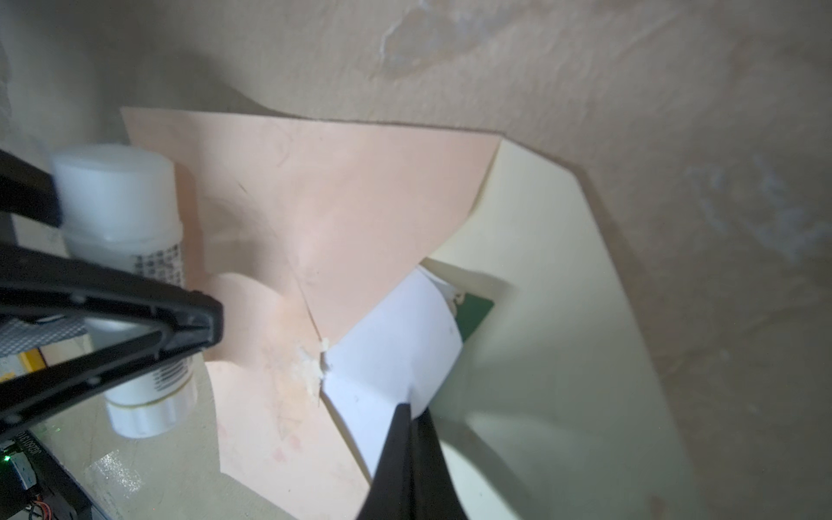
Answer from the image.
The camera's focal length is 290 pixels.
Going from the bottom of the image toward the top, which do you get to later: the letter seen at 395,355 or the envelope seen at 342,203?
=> The envelope.
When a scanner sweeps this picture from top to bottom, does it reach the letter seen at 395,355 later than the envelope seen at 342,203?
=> Yes.
